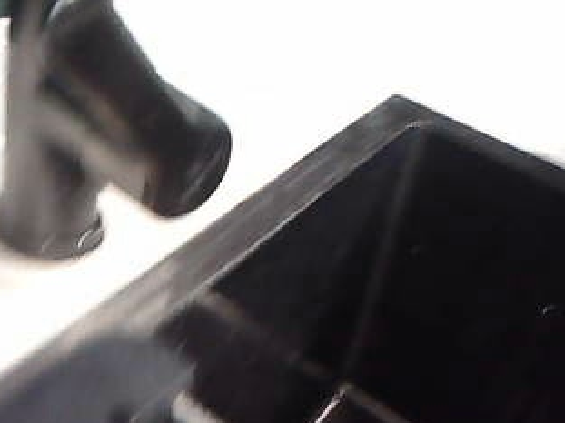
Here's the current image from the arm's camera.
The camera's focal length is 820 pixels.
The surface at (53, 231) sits 32 cm from the camera.
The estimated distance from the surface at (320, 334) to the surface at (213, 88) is 16 cm.
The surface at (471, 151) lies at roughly 46 cm from the camera.
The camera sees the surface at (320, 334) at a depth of 49 cm.
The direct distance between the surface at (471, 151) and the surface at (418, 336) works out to 13 cm.
